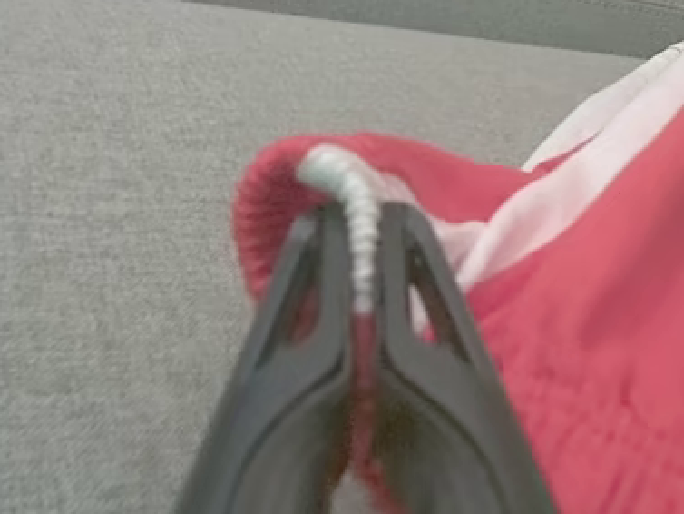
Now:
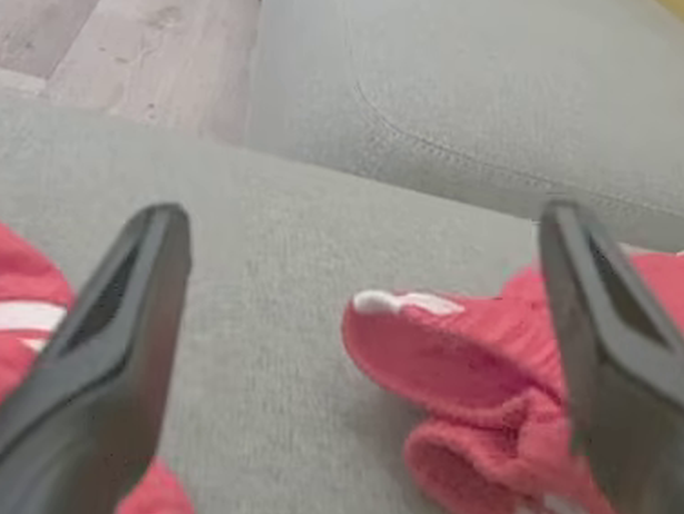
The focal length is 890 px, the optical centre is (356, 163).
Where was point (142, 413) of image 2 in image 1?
on the gripper
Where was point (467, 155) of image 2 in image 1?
out of view
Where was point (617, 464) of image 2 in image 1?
on the gripper
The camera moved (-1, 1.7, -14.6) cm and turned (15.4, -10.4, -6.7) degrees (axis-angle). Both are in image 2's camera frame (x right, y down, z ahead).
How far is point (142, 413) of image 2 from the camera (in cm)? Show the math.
In image 1: it moves with the camera, so can't triangulate
Depth by eye ≈ 8.5 cm
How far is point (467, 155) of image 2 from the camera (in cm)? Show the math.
In image 1: out of view, so can't triangulate
Depth by eye ≈ 61.0 cm
